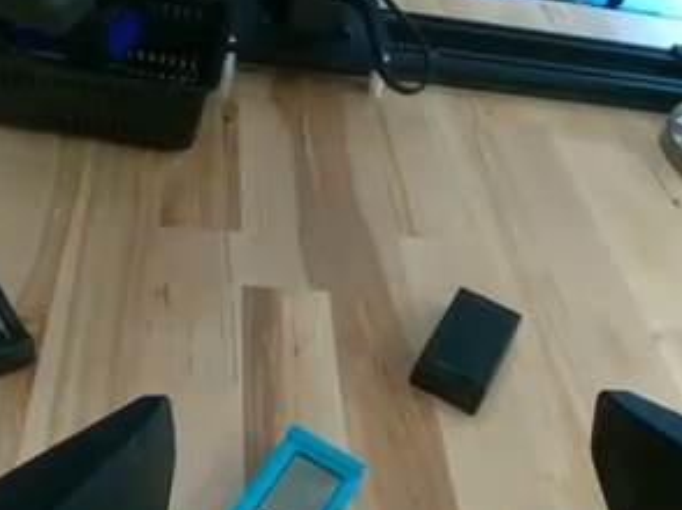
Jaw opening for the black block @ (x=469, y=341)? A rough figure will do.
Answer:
3 cm.
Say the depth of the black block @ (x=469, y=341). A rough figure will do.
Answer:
36 cm.
